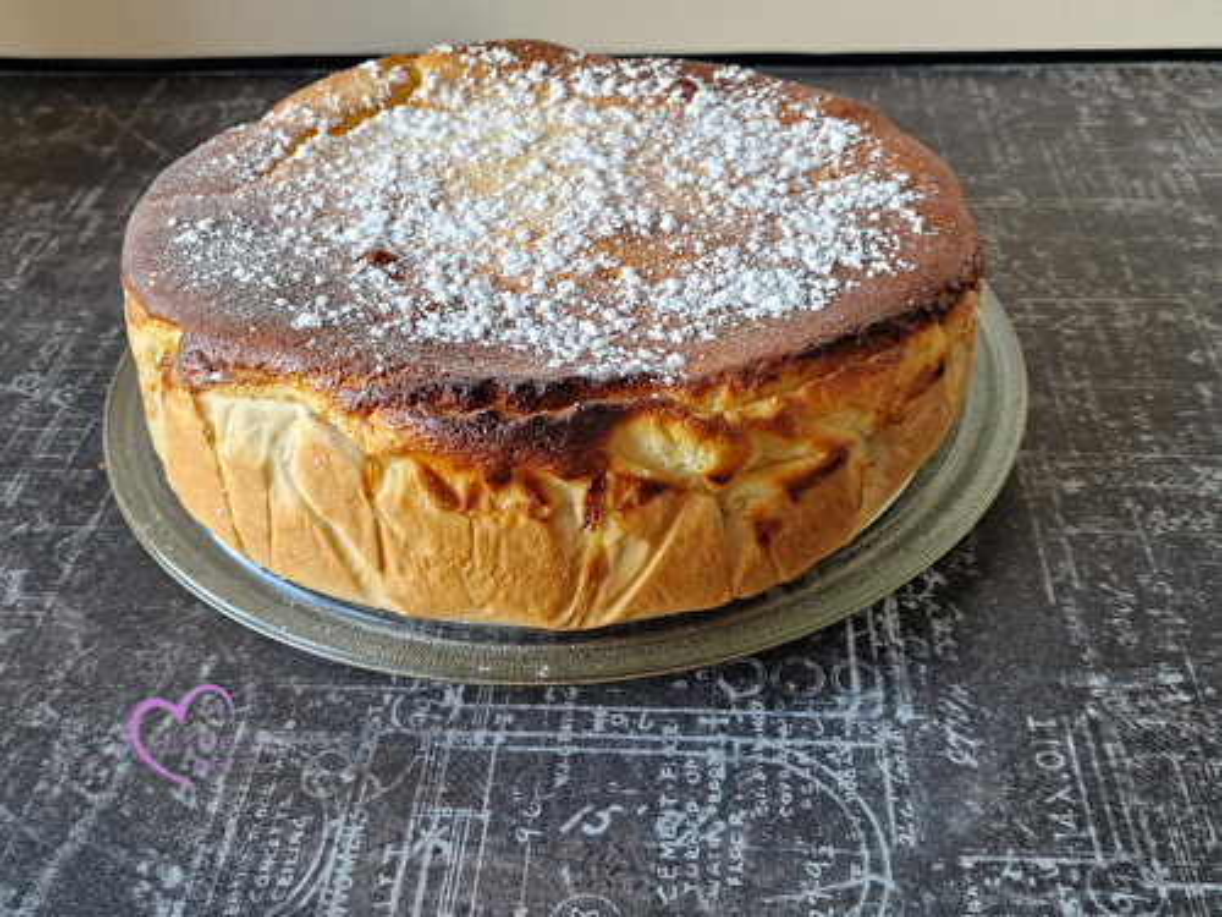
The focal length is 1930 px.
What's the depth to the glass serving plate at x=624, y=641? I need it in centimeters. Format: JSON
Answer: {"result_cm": 58.5}
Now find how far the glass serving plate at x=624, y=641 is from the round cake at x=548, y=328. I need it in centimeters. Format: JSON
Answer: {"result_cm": 9.8}
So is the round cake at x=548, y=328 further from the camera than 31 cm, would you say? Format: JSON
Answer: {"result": true}
